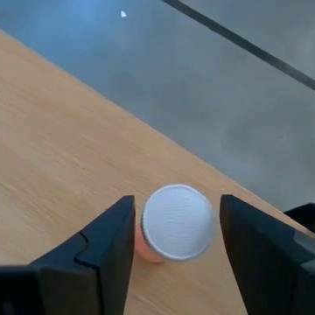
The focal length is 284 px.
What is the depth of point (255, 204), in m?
0.173
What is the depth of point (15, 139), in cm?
16.6
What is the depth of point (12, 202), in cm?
15.2
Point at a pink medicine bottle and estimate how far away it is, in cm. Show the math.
Position in the image: (176, 222)
Endpoints: (173, 185), (181, 260)
Apparent size = sqrt((181 - 173)**2 + (260 - 185)**2) = 75 px
Physical size ~ 2.6 cm
Depth = focal length * physical size / apparent size = 284 * 2.6 / 75 = 9.8 cm
